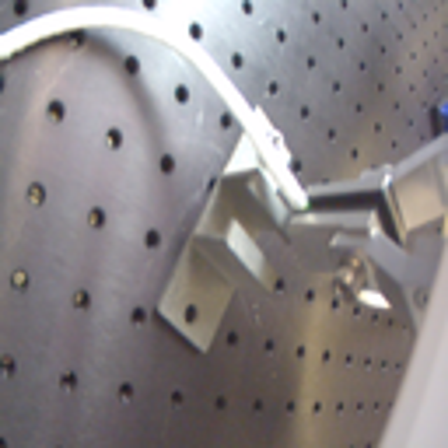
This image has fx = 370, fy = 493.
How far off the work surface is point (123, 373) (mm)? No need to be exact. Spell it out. Zero millimetres
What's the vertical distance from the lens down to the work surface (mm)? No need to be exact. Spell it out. One hundred forty-five millimetres
